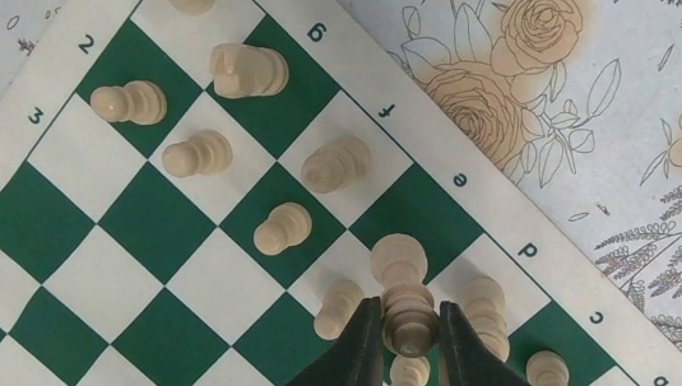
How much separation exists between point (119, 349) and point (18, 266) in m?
0.054

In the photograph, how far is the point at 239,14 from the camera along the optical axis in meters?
0.208

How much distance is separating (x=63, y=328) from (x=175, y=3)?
14.7 centimetres

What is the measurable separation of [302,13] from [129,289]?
5.25 inches

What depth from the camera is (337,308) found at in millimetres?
206

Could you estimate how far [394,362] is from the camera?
0.212 meters

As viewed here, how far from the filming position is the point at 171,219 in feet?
0.754

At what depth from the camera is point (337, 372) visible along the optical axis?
0.298 feet

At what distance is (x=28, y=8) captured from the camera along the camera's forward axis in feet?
0.753

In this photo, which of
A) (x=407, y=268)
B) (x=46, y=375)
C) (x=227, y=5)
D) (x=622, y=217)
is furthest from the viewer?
(x=46, y=375)

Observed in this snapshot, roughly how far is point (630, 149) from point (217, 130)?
151mm

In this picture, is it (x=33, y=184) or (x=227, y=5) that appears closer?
(x=227, y=5)

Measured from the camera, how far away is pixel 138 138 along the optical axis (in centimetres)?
22.7

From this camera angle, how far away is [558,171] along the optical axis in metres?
0.189

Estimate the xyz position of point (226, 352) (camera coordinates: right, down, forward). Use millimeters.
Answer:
(-48, 67, 235)

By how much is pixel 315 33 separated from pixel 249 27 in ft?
0.080

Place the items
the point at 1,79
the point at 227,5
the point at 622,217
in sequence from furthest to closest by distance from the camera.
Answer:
the point at 1,79 > the point at 227,5 > the point at 622,217

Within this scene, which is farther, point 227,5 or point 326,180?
point 227,5

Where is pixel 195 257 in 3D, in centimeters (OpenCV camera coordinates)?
(-5.8, 2.7, 23.0)

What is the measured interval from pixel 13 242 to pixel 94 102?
0.090m

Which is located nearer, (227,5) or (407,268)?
(407,268)

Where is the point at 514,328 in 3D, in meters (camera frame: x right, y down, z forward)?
(0.067, 0.052, 0.202)

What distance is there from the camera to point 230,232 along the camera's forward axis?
22.5cm
